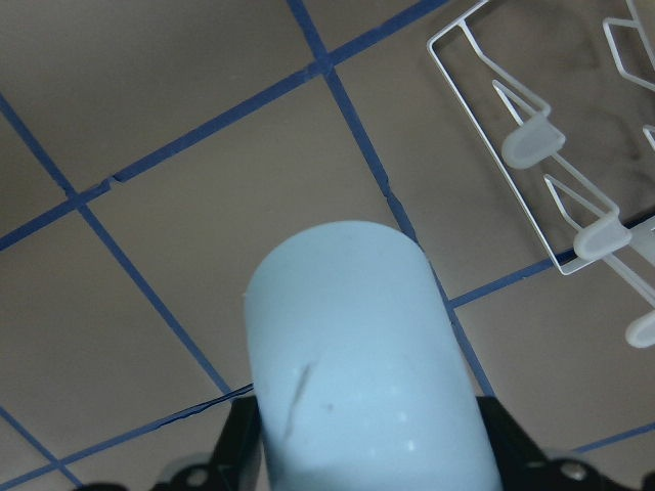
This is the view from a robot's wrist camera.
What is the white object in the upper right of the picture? A white wire rack
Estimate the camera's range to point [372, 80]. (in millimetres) 356mm.
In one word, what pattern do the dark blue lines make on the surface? Grid
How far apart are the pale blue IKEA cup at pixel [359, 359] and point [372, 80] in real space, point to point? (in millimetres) 283mm.
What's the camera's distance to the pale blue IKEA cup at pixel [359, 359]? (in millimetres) 118mm.
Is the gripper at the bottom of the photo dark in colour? Yes, the gripper's visible parts are black.
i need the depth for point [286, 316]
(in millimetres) 133mm.
